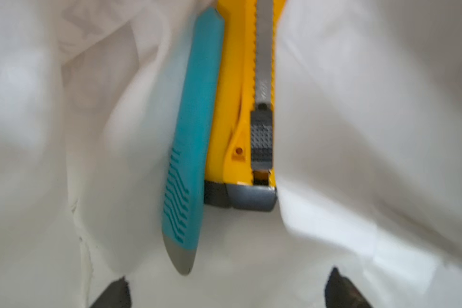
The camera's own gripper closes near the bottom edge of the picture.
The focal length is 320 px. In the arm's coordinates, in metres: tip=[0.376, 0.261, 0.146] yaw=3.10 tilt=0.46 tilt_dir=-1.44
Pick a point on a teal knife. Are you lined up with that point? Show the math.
Teal knife: pixel (190, 135)
Where the gripper would land: (239, 206)
Gap right in the image ≈ -0.029 m
Gap up in the image ≈ 0.041 m
Image right, in the arm's axes = (cos(yaw), sin(yaw)) = (cos(3.10), sin(3.10)) = (-0.999, 0.042)
Image up, in the arm's axes = (-sin(yaw), cos(yaw)) = (-0.042, -0.999)
Move = gap right · image right + gap up · image up = -0.029 · (-0.999, 0.042) + 0.041 · (-0.042, -0.999) = (0.027, -0.042) m
New position = tip + move = (0.376, 0.261) + (0.027, -0.042) = (0.403, 0.219) m
Length of the move = √(0.027² + (-0.042)²) = 0.050 m
Lined up (within 0.02 m)? 0.050 ≥ 0.02, so no
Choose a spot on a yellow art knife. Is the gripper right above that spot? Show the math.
Yellow art knife: pixel (245, 75)
Where the gripper would land: (239, 206)
Gap right in the image ≈ 0.003 m
Gap up in the image ≈ 0.074 m
Image right, in the arm's axes = (cos(yaw), sin(yaw)) = (cos(3.10), sin(3.10)) = (-0.999, 0.042)
Image up, in the arm's axes = (-sin(yaw), cos(yaw)) = (-0.042, -0.999)
Move = gap right · image right + gap up · image up = 0.003 · (-0.999, 0.042) + 0.074 · (-0.042, -0.999) = (-0.006, -0.074) m
New position = tip + move = (0.376, 0.261) + (-0.006, -0.074) = (0.370, 0.187) m
Length of the move = √((-0.006)² + (-0.074)²) = 0.074 m
Lined up (within 0.02 m)? 0.074 ≥ 0.02, so no
